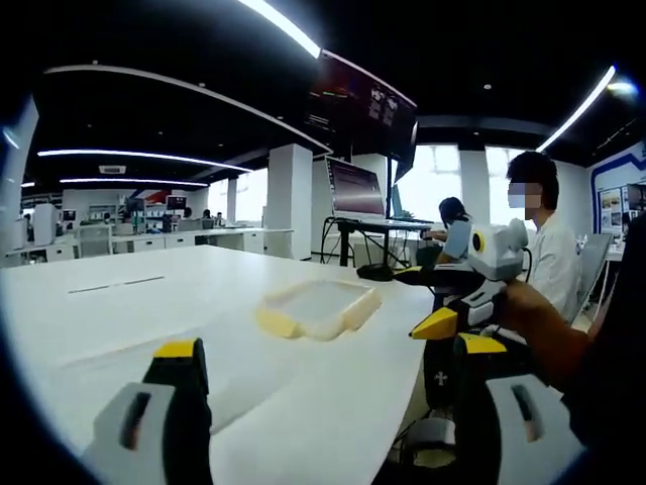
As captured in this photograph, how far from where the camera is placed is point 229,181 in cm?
547.8

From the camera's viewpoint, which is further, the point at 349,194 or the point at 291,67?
the point at 291,67

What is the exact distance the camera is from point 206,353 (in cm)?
18.1

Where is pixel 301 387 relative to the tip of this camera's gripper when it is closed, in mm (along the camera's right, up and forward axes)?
(-21, -76, 28)

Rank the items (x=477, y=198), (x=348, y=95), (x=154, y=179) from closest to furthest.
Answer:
(x=348, y=95) < (x=477, y=198) < (x=154, y=179)

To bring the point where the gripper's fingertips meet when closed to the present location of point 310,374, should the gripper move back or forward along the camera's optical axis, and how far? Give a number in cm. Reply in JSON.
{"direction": "forward", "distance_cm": 4.8}

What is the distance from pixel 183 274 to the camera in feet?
1.566

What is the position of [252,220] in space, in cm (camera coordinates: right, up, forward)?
(-200.4, 54.4, 541.5)

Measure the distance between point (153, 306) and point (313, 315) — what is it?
28.1 cm

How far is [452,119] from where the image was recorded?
2904mm

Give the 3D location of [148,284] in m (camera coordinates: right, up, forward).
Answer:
(-0.418, -0.101, 0.358)

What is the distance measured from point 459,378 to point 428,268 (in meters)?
0.264

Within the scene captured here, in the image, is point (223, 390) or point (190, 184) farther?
point (190, 184)

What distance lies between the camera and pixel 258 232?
3.097m

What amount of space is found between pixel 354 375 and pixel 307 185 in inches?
182.64

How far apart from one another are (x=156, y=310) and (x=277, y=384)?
0.254 meters

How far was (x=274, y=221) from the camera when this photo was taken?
4.437 meters

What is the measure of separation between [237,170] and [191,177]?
160.0cm

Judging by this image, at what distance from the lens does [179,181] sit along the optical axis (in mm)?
4962

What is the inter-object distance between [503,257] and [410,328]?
0.507 feet

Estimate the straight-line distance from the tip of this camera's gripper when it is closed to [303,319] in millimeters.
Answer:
171

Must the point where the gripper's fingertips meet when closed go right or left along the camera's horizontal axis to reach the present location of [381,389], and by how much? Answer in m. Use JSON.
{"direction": "right", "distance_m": 0.048}

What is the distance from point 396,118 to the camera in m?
0.862

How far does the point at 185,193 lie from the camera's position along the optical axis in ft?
17.970

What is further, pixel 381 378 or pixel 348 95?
pixel 348 95

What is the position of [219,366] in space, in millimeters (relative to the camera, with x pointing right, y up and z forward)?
(-108, -124, 165)

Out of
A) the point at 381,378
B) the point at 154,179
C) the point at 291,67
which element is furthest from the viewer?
the point at 154,179
